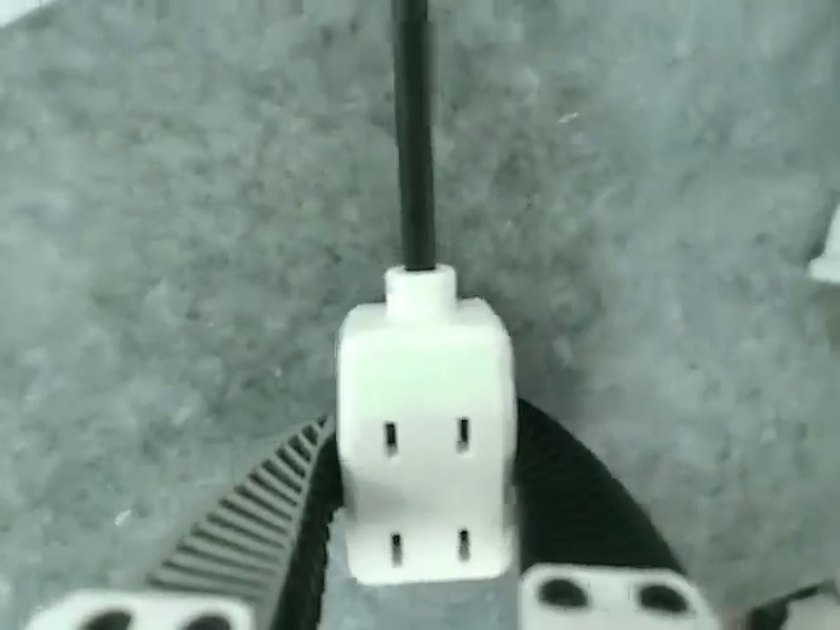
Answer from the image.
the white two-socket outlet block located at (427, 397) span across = 1.2 in
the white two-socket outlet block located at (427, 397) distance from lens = 4.0 in
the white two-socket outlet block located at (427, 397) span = 2.2 in
